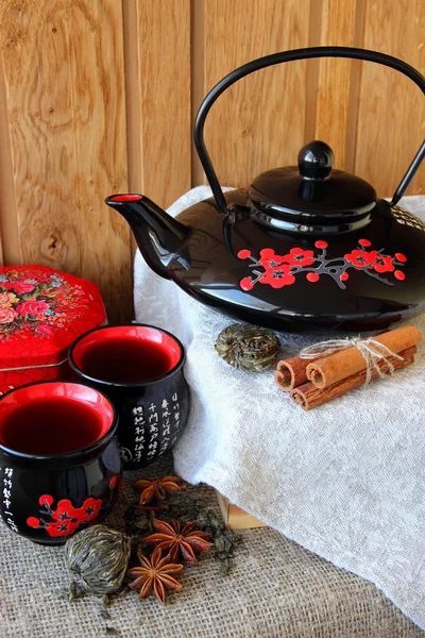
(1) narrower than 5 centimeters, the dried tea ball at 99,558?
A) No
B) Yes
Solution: B)
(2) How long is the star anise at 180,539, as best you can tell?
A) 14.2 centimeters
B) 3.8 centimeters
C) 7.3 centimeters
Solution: B)
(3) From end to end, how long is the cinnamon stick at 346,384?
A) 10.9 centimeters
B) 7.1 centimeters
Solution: B)
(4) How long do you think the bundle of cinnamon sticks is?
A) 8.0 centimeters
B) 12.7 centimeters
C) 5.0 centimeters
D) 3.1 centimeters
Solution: A)
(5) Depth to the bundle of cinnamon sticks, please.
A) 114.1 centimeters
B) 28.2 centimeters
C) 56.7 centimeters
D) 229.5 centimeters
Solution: C)
